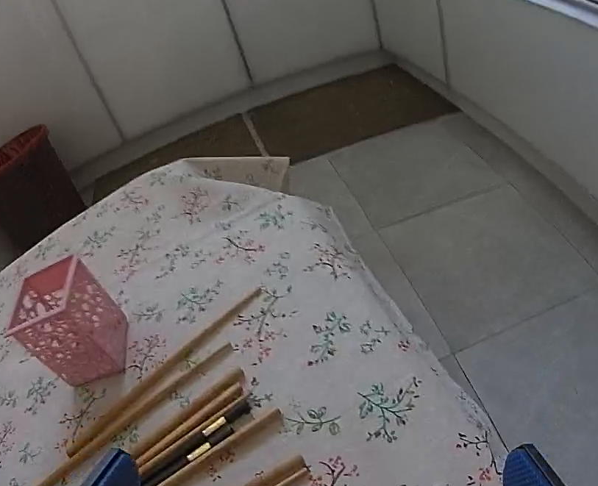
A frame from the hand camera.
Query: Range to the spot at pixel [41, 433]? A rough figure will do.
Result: Roughly 36 cm.
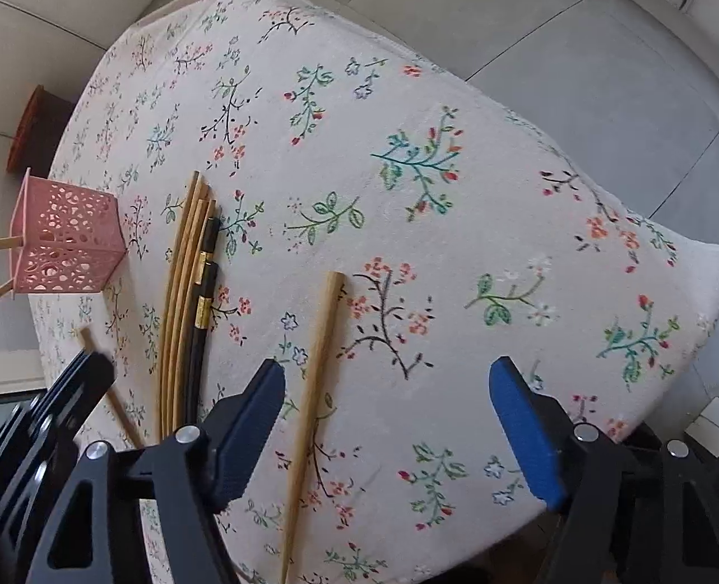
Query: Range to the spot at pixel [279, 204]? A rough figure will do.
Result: Roughly 18 cm.
